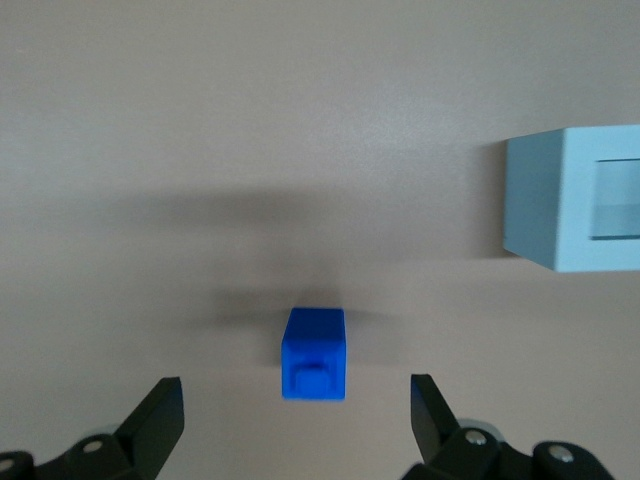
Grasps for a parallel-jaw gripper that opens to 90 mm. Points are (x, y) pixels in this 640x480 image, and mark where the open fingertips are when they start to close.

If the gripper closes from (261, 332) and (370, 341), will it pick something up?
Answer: Yes

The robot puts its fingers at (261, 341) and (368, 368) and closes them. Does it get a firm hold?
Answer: Yes

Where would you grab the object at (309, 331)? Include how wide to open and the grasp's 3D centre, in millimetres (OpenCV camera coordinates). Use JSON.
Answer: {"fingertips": [[271, 353], [359, 355]], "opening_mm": 67, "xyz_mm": [-7, 87, 295]}

